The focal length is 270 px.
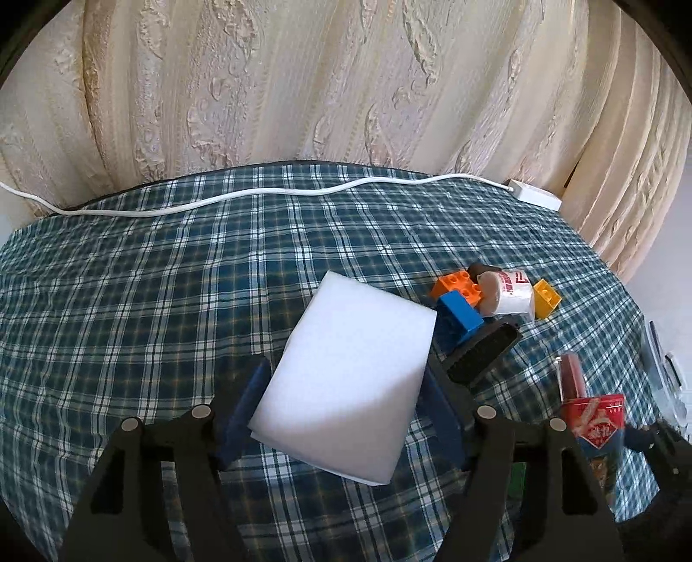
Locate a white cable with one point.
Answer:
(241,193)

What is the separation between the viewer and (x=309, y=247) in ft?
0.742

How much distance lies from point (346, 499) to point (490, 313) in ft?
0.540

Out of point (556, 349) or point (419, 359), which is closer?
point (419, 359)

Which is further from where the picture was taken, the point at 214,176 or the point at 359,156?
the point at 359,156

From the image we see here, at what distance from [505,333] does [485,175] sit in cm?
37.9

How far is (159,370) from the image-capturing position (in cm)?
13.2

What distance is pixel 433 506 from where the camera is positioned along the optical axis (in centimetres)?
9.9

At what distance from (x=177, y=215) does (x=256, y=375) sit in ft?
0.775

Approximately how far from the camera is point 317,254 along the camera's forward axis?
0.728 ft

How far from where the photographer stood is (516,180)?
1.436 ft

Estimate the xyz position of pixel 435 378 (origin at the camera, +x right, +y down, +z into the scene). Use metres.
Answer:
(0.037, 0.036, 0.096)

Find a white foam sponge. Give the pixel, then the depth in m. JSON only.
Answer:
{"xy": [346, 376], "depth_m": 0.098}

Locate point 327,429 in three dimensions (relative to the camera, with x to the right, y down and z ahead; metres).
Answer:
(-0.005, 0.051, 0.086)

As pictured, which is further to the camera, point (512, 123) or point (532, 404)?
point (512, 123)

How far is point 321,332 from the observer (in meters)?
0.108

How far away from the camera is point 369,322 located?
114mm

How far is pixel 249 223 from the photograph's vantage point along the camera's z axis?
0.793 feet

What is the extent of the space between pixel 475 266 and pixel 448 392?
0.552ft
